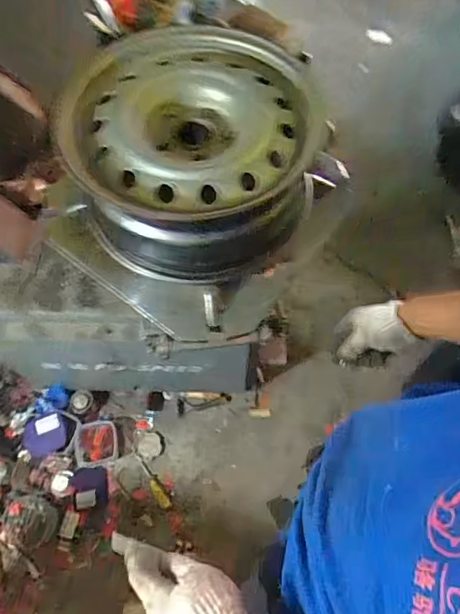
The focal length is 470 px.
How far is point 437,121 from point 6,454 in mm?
1879

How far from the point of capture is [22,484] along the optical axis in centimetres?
133.3

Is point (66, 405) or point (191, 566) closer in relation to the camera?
point (191, 566)

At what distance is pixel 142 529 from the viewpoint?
4.299 ft

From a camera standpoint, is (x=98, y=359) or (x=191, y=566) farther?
(x=98, y=359)

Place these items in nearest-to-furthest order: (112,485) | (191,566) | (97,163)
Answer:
(191,566) → (97,163) → (112,485)

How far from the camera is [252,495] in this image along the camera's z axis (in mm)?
1363

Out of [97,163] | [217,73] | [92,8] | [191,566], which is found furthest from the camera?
[92,8]

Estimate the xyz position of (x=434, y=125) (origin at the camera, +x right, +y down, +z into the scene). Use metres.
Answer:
(0.787, -0.698, 1.798)

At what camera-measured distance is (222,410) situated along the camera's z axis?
57.15 inches

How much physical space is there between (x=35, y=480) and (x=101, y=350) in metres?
0.482

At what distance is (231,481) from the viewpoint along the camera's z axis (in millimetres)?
1379

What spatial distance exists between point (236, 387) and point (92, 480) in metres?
0.487

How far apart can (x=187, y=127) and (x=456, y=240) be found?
1470mm

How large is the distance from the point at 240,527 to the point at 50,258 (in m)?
0.906

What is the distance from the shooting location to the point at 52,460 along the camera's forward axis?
4.446ft

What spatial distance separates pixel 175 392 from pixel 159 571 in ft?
3.183

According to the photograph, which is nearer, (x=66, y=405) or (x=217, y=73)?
(x=217, y=73)

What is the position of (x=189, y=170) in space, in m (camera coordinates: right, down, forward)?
(-0.062, -0.207, 0.711)

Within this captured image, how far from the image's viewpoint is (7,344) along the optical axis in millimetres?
1139

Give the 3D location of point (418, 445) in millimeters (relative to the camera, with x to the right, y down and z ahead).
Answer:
(146, 108, 363)

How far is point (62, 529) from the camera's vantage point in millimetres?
1271

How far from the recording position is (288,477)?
1373 millimetres
